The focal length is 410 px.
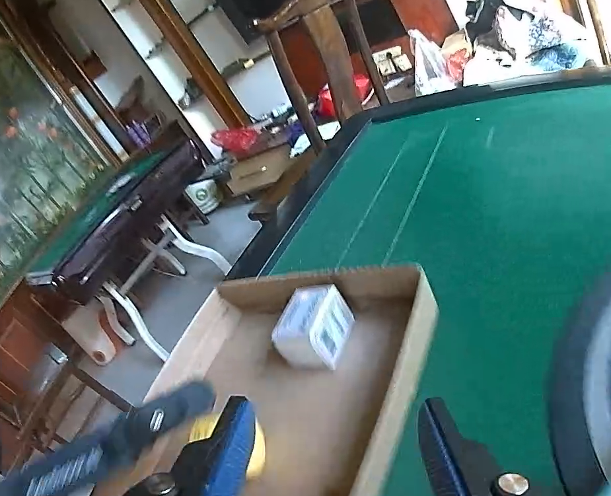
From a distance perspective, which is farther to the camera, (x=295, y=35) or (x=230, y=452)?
(x=295, y=35)

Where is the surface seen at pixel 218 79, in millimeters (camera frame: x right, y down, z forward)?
(-615, -1193, 2662)

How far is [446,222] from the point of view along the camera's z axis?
0.34 m

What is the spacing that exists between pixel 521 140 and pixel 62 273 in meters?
1.51

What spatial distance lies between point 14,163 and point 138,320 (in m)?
1.80

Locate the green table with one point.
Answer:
(539,196)

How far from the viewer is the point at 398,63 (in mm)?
2071

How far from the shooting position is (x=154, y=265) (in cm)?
268.1

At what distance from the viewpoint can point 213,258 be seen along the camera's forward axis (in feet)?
6.79

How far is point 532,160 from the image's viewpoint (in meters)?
0.34

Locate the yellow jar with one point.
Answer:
(259,450)

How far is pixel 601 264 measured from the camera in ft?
0.71

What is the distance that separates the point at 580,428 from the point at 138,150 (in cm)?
346.9

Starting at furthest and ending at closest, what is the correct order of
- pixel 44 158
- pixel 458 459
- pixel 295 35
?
pixel 44 158 → pixel 295 35 → pixel 458 459

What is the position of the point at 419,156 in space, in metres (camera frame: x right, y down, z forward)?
(0.129, -0.108, 0.448)

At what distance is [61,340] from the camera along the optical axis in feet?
7.72

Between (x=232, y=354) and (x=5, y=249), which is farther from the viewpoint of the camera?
(x=5, y=249)

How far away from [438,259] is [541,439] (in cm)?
16.7

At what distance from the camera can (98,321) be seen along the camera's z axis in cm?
225.4
